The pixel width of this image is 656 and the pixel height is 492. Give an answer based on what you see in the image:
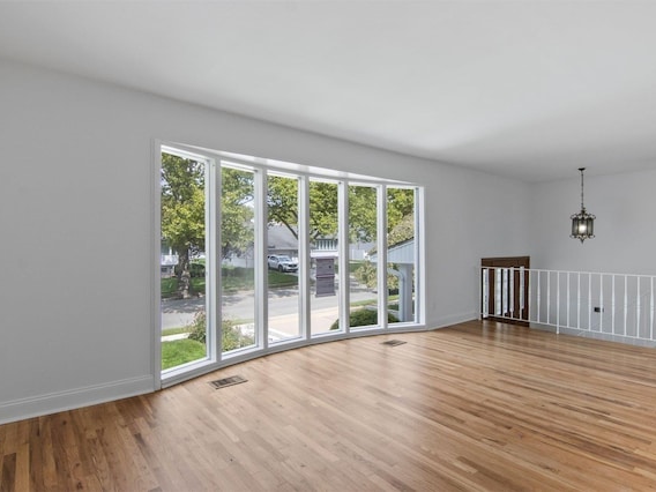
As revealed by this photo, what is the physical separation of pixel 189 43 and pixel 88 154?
4.26 ft

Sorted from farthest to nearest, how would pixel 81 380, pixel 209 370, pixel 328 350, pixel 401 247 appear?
pixel 401 247 > pixel 328 350 > pixel 209 370 > pixel 81 380

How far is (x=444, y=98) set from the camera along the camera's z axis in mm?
3318

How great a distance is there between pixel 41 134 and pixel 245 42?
172 cm

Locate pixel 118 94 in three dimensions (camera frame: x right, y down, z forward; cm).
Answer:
(-173, -126, 314)

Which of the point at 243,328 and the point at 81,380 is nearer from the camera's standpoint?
the point at 81,380

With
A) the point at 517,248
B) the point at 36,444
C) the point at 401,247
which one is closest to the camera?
the point at 36,444

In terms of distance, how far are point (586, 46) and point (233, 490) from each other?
339 centimetres

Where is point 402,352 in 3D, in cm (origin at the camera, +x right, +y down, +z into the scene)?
(89, 128, 446)

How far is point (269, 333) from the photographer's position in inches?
176

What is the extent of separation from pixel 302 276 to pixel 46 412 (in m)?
2.75

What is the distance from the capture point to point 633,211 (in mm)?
6570

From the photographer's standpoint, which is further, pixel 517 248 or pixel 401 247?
pixel 517 248

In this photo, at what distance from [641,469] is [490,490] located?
94 cm

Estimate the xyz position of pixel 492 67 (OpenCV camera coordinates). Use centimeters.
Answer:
(121, -131, 271)

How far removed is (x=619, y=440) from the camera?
238cm

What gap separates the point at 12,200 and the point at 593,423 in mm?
4450

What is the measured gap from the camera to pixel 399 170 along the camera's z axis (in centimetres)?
540

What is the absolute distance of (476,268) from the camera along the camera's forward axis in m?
6.46

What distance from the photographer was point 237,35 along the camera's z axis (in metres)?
2.35

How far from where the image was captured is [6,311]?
2711mm

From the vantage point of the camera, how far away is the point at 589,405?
115 inches

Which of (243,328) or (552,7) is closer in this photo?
(552,7)
